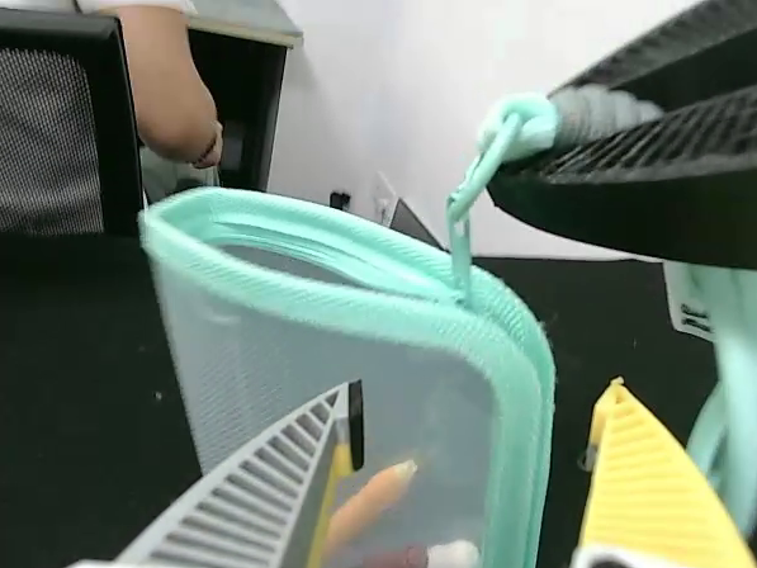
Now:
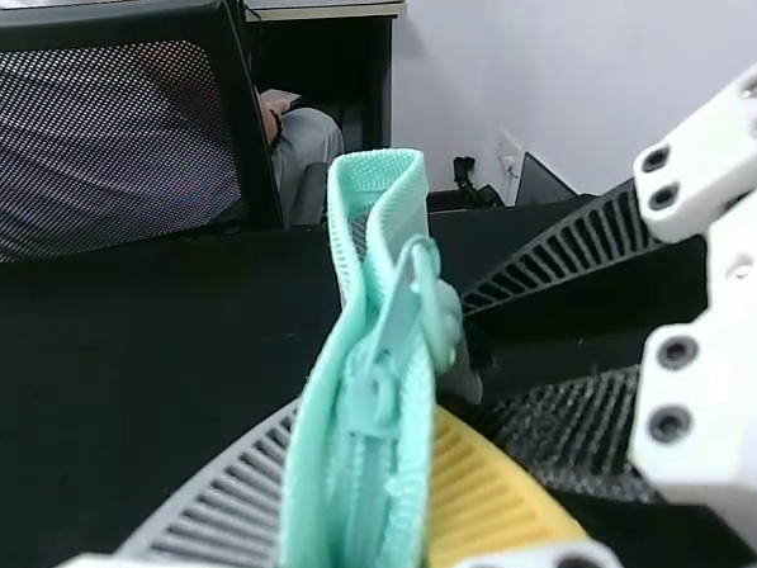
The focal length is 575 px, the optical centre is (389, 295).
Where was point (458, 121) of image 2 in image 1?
[340, 156]
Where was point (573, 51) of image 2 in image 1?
[452, 115]
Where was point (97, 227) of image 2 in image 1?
out of view
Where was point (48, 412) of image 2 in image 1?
out of view
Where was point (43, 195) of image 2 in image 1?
out of view
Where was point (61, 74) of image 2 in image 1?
out of view
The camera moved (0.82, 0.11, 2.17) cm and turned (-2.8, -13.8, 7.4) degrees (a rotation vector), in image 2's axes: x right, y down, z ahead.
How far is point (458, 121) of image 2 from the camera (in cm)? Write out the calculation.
In image 1: (340, 156)
Lens distortion: small
With the camera's turn undone = (340, 156) rotated by (2.8, 13.8, -7.4) degrees = (459, 124)
Shift in y = 124 − 121 = 3 px, too small to triangulate
Depth by eye ≈ 162.1 cm
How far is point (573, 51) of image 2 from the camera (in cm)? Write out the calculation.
In image 1: (452, 115)
Lens distortion: small
With the camera's turn undone = (452, 115) rotated by (2.8, 13.8, -7.4) degrees = (573, 57)
Shift in y = 57 − 51 = 6 px, too small to triangulate
Depth by eye ≈ 112.2 cm
